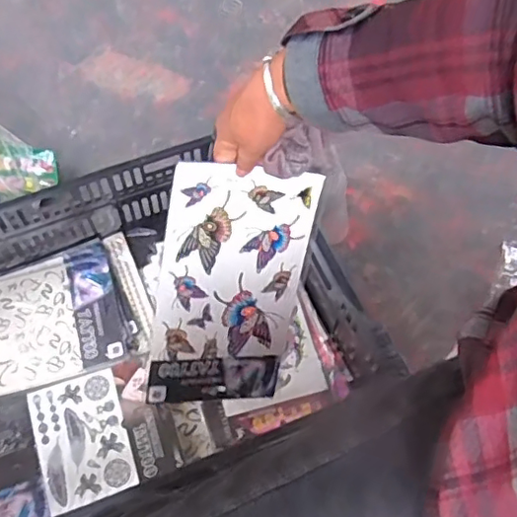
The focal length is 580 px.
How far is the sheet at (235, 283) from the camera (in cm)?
62.9
